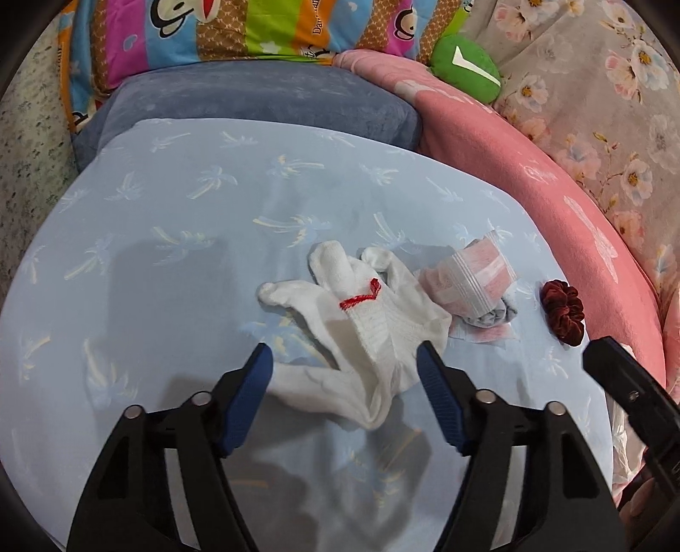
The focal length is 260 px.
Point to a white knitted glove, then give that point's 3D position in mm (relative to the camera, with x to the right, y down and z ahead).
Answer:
(361, 322), at (8, 23, 135)

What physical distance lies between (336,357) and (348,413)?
3.1cm

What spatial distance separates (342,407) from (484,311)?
95 millimetres

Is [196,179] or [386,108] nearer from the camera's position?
[196,179]

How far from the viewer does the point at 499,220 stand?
307 mm

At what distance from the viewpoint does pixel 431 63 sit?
2.660ft

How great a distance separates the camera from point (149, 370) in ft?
0.350

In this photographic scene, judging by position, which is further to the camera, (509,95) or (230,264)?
(509,95)

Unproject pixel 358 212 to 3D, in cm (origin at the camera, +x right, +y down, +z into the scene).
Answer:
(1.0, -5.7, 22.2)

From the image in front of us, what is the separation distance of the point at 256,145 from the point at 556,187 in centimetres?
63.1

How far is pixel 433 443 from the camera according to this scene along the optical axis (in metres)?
0.128

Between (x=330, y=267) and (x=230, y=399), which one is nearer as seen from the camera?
(x=230, y=399)

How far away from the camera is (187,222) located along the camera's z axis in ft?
0.555

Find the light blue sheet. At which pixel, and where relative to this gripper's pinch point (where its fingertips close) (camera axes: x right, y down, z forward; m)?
(169, 212), offset (-0.140, -0.087, 0.039)

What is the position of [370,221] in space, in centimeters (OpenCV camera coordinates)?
(2.1, -4.8, 22.0)

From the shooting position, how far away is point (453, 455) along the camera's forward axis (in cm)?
12.5

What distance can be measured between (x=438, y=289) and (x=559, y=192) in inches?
21.70

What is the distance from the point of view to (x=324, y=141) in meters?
0.284

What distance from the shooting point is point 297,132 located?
0.285 metres

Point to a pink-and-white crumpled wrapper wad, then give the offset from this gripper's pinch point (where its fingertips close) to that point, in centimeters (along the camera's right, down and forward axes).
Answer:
(472, 284), offset (7.2, -3.1, 0.5)
